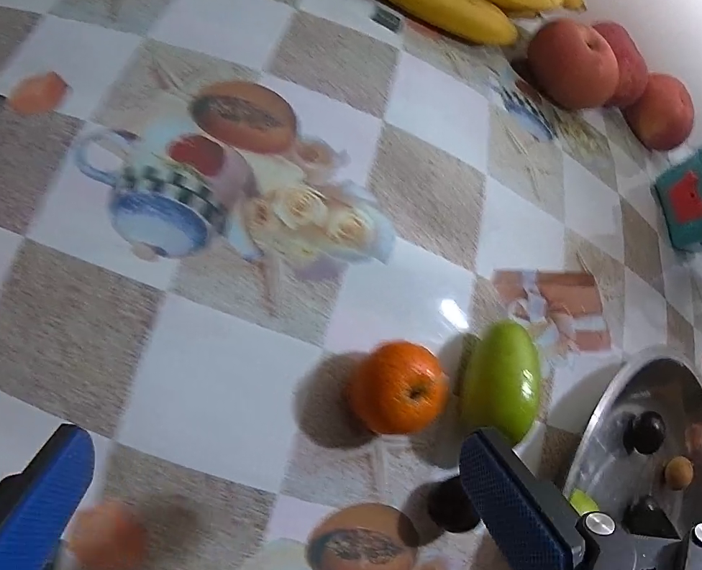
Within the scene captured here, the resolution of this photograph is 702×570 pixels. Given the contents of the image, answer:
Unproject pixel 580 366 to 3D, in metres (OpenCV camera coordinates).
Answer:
(0.139, 0.046, 0.235)

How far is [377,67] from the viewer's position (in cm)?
23.3

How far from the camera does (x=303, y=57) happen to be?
216 mm

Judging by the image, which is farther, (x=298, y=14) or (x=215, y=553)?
(x=298, y=14)

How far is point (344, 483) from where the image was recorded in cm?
16.8

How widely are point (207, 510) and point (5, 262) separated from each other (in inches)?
5.07

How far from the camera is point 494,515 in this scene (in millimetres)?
93

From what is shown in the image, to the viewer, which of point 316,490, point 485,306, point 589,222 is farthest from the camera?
point 589,222

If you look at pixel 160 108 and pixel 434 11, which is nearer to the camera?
pixel 160 108

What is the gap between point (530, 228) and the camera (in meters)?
0.24

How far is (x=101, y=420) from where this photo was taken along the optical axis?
13.9cm

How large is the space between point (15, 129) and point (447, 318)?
223mm

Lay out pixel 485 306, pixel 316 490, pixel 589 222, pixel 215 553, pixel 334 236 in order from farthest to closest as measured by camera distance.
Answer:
pixel 589 222
pixel 485 306
pixel 334 236
pixel 316 490
pixel 215 553

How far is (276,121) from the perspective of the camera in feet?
0.66

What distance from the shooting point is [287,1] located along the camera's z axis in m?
0.23

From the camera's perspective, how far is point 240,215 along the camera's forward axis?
180mm

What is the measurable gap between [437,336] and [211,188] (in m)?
0.12

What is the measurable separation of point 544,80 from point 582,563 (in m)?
0.32

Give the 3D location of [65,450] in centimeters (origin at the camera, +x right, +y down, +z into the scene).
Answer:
(-6.5, 3.9, 8.2)

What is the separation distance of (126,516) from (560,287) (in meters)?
0.25

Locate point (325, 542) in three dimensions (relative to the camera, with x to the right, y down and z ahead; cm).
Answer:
(-0.7, 10.4, 15.7)

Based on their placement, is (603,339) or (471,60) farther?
(471,60)

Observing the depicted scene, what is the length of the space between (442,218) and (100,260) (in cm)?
16.2
